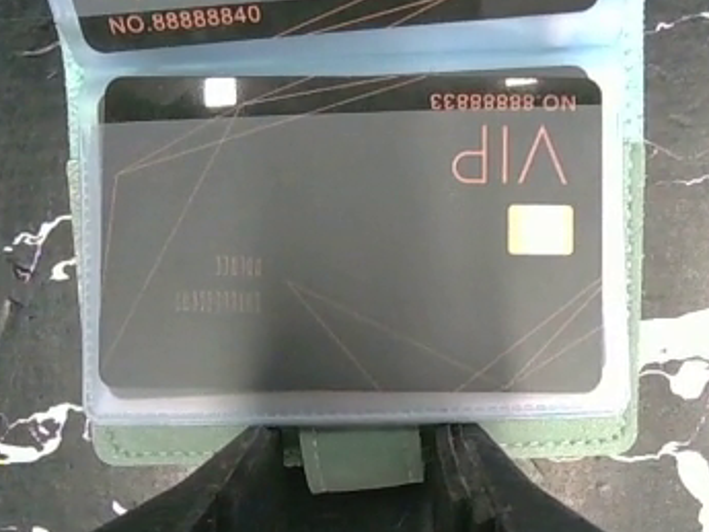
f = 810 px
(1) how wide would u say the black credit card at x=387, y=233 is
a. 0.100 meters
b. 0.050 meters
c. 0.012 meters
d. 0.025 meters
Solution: b
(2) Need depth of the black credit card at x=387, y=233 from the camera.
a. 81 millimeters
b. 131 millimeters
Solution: b
